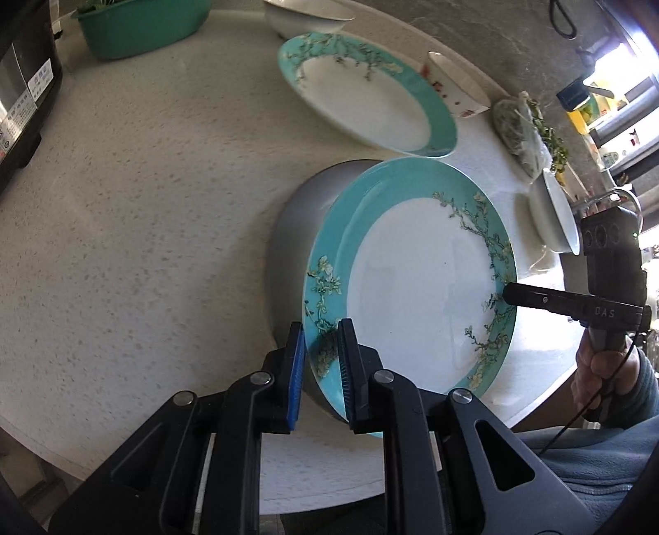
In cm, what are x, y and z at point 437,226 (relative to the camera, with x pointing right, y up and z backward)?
(8.3, 3.3, -17.0)

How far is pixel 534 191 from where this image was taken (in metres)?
0.332

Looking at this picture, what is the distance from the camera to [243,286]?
0.150 meters

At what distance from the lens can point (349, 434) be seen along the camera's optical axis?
0.149 m

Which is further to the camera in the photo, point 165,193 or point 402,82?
point 402,82

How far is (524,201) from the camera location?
33.5cm

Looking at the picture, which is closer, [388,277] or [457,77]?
[388,277]

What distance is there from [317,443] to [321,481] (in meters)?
0.034

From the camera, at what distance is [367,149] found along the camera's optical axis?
212mm

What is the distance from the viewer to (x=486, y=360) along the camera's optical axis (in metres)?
0.165

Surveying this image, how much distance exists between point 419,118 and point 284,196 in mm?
210

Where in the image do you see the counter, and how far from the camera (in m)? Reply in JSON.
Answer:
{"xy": [144, 206], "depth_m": 0.136}

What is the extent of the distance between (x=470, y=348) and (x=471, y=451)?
14.9cm

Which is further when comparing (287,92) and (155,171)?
(287,92)

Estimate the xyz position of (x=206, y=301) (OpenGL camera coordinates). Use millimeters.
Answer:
(-66, -17, -140)

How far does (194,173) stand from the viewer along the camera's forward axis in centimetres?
15.4

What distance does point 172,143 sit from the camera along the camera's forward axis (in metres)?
0.150

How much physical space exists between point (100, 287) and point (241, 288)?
92 millimetres
